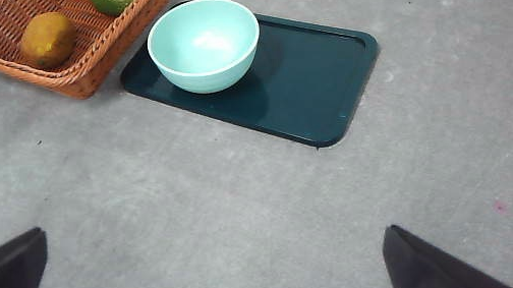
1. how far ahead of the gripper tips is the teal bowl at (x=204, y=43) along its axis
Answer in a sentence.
Measured along the approach axis, the fingertips are short of the teal bowl by 0.431 m.
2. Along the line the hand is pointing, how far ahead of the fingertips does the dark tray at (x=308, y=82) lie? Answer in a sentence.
The gripper's remaining advance to be level with the dark tray is 0.375 m.
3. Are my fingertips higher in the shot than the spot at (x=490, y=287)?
Yes.
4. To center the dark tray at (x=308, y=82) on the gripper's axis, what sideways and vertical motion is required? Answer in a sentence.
The sideways and vertical offset from the gripper's axis to the dark tray at (x=308, y=82) is 0.101 m right and 0.058 m down.
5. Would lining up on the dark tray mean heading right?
yes
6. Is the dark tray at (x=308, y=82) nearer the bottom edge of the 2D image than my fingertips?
No.
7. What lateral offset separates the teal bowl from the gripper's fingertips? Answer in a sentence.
Centering the tool tip on the teal bowl calls for a sideways translation of 0.012 m left.
